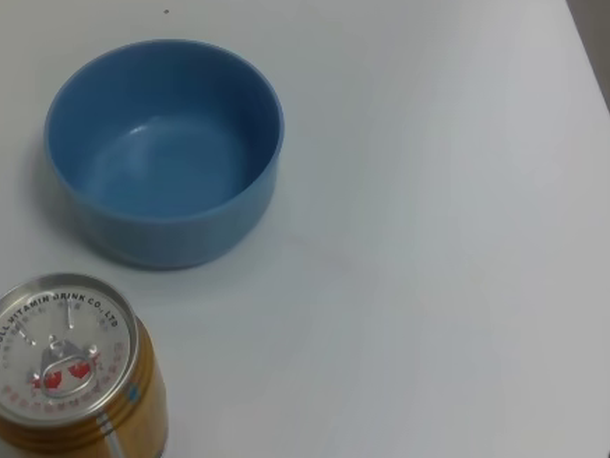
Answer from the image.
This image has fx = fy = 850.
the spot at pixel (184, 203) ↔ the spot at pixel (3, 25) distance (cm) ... 18.5
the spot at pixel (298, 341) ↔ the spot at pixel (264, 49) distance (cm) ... 20.5
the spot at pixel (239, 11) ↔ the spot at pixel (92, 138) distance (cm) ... 15.4
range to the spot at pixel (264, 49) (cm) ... 53.0
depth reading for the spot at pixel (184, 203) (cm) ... 45.0
